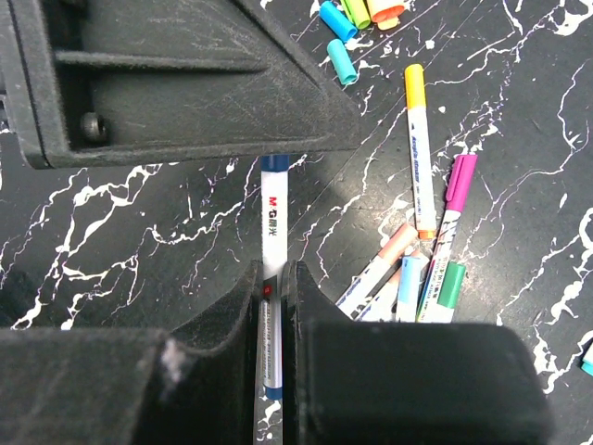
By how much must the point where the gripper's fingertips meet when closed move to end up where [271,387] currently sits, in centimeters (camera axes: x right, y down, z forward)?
(-0.3, 5.3, 0.7)

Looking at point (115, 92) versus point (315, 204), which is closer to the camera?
point (115, 92)

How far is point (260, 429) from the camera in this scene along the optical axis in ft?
0.902

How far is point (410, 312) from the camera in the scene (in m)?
0.241

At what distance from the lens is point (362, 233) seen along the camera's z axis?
26.6 cm

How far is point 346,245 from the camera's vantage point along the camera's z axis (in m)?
0.268

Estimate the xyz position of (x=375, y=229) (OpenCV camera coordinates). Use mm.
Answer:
(57, 3, 265)

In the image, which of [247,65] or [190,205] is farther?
[190,205]

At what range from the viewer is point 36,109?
0.080 metres

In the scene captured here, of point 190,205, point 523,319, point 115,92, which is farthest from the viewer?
point 190,205

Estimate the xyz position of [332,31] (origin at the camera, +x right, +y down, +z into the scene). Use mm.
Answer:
(26, -146, 273)

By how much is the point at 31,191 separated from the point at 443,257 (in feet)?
1.115

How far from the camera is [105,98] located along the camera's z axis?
9.4cm

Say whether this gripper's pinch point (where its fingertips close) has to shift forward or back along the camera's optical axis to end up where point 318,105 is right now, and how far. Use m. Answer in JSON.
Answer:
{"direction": "back", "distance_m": 0.044}

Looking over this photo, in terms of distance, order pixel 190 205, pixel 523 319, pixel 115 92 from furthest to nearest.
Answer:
1. pixel 190 205
2. pixel 523 319
3. pixel 115 92

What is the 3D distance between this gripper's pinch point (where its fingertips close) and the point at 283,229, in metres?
0.018

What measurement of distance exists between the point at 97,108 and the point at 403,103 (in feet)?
0.724

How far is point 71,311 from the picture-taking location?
0.304m

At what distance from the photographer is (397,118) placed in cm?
26.4

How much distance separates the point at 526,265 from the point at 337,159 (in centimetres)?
15.0

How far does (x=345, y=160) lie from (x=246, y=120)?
0.175 m

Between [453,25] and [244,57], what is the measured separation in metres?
0.227

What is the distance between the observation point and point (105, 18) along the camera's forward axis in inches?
3.48

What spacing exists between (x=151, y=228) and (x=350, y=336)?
287mm

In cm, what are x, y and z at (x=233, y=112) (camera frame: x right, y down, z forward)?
(-1.8, -3.2, 10.1)

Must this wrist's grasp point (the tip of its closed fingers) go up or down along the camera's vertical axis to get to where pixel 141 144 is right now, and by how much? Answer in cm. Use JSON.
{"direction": "up", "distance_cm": 3.9}

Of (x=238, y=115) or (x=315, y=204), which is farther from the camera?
(x=315, y=204)
